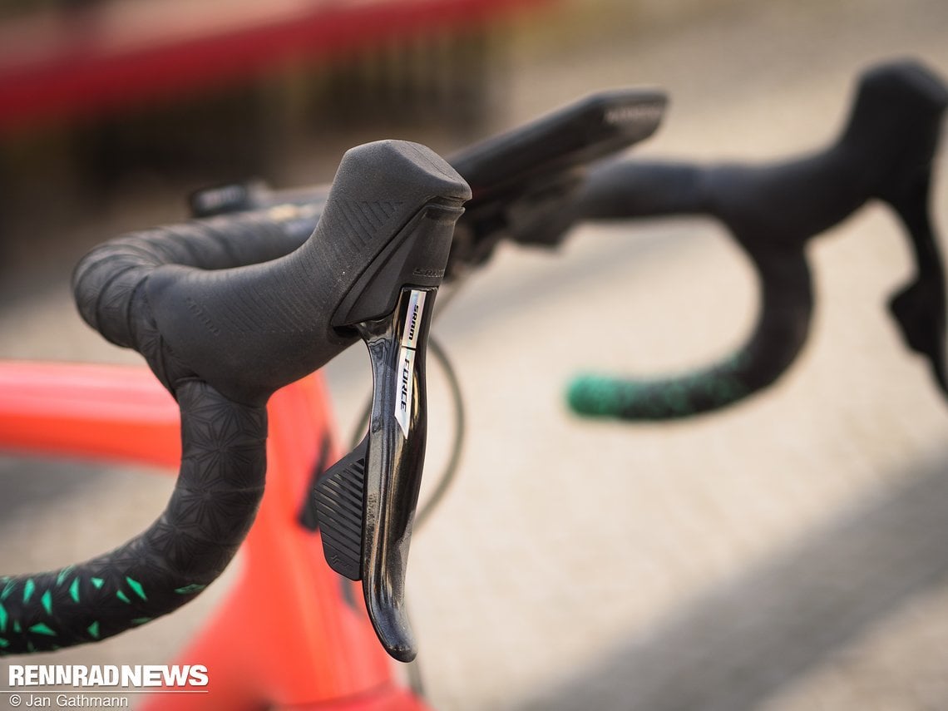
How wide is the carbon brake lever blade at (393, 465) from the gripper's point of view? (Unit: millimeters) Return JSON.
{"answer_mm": 19}
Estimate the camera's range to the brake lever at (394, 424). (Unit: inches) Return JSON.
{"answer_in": 21.5}
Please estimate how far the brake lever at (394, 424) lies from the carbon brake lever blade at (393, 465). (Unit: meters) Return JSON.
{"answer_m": 0.014}
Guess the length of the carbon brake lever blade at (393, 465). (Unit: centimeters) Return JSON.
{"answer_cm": 12.2}
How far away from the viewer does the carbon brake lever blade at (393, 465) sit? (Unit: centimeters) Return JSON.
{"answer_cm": 54.7}
